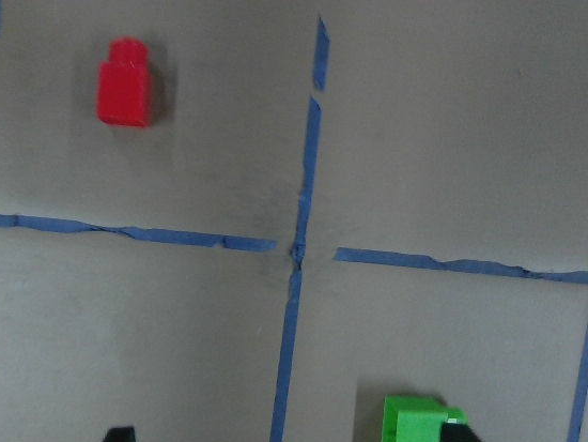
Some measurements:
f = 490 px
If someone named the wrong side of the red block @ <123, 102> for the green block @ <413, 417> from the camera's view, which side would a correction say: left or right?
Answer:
right
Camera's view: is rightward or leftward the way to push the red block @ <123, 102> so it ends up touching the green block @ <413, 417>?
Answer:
rightward
